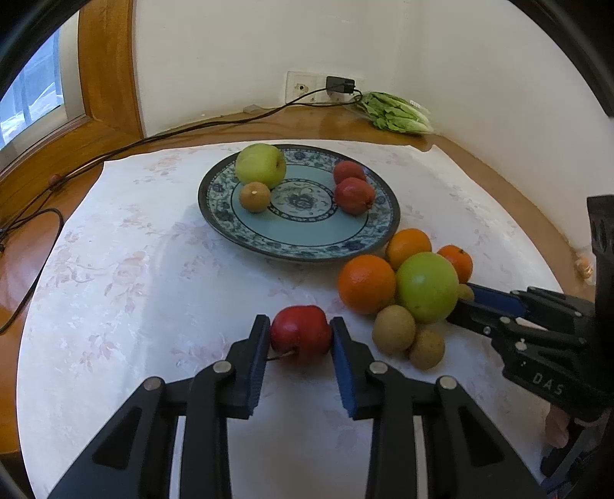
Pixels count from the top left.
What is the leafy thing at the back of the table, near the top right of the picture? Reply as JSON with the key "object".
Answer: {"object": "green lettuce"}
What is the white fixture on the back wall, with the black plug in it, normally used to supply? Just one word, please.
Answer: Electricity
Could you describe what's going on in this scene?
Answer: A black gripper is holding a piece of red fruit above a table covered with a pale floral cloth. Behind it there is a patterned plate with some fruit on it, and more fruit lies loose beside the plate. A cable runs along the back of the table near a white wall.
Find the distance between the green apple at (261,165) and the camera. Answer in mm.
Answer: approx. 177 millimetres
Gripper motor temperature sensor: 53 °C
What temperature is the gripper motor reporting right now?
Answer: It reads 53 °C.
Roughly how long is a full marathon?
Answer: A full marathon is about 42.2 kilometres long.
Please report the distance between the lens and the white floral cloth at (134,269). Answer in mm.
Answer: approx. 142 millimetres
